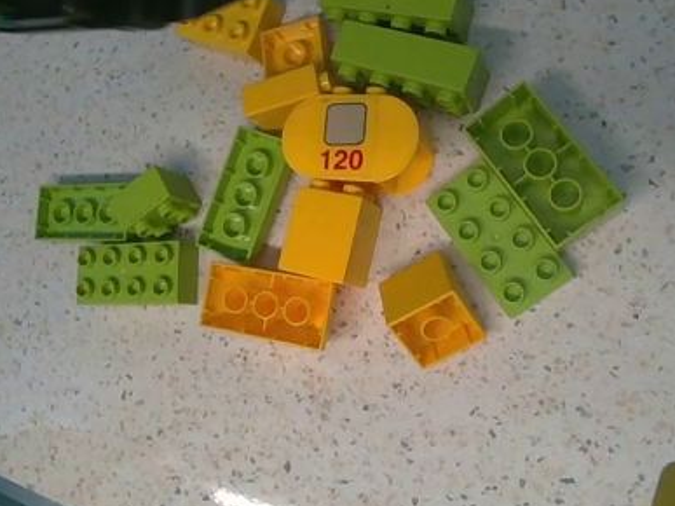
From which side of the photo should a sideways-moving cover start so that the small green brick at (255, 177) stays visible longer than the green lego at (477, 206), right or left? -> Right.
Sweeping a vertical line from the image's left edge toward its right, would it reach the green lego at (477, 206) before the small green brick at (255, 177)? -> No.
